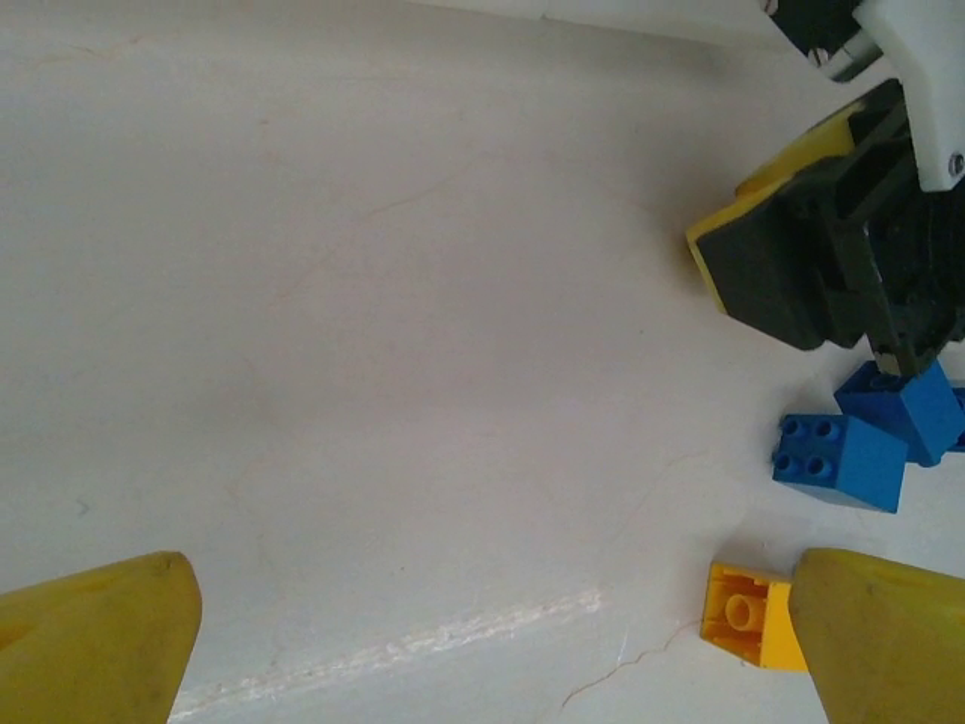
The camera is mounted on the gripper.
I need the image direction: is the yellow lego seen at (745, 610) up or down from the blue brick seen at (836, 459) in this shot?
Down.

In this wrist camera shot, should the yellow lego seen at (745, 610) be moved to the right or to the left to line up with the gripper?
Left.

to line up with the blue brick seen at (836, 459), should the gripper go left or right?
Right.

